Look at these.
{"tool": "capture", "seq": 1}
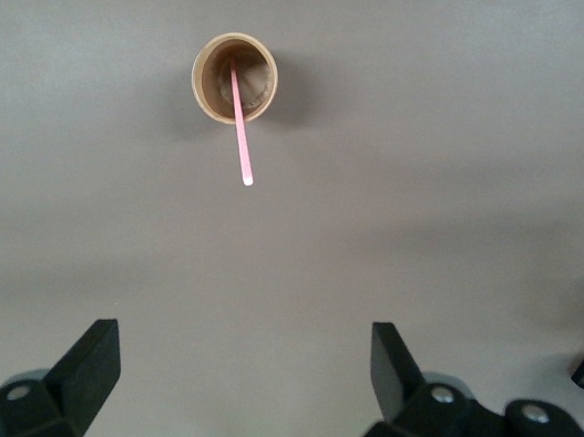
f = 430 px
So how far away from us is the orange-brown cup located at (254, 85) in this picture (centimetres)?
51 centimeters
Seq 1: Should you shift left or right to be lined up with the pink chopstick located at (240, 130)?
left
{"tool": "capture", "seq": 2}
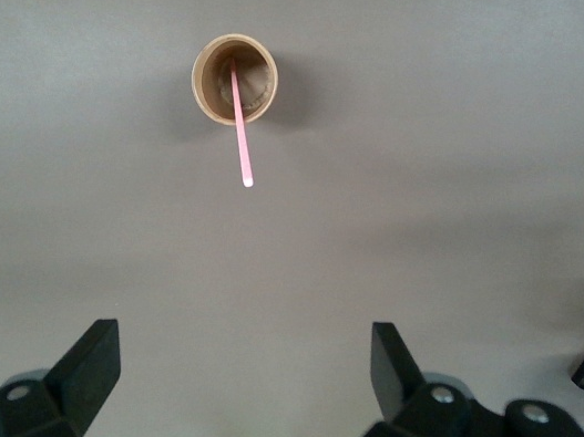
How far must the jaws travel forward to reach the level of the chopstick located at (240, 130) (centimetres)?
23 centimeters
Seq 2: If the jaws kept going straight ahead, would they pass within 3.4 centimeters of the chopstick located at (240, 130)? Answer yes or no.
no
